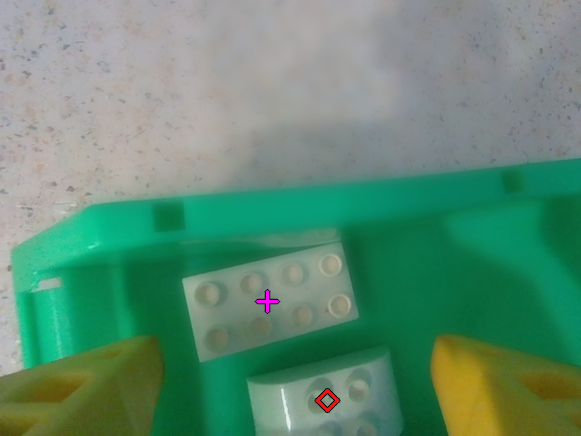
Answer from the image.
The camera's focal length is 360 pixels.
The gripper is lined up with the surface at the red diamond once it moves 1.2 centimeters right and 4.7 centimeters down.
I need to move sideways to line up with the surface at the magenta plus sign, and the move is 1.1 centimeters left.
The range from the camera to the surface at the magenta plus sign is 13.5 centimeters.
